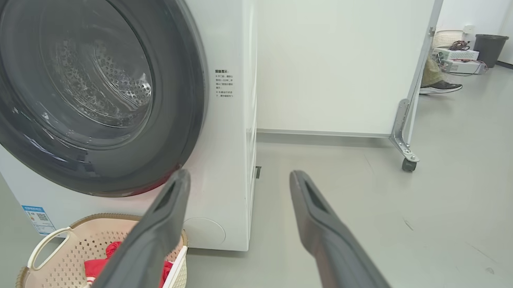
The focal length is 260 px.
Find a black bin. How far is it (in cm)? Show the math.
Position in the image: (490, 48)
Edges: (475, 40), (500, 53)
Size in the image = √((500 − 475)² + (53 − 40)²) = 28 px
Actual size ≈ 24.1 cm
Distance from the camera = focal length × actual size ÷ size in the image = 260 × 24.1 ÷ 28 = 223.8 cm
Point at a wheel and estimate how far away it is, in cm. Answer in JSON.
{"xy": [409, 165], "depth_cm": 90.0}
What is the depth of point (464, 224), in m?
0.684
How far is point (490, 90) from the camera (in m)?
1.709
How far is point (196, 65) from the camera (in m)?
0.349
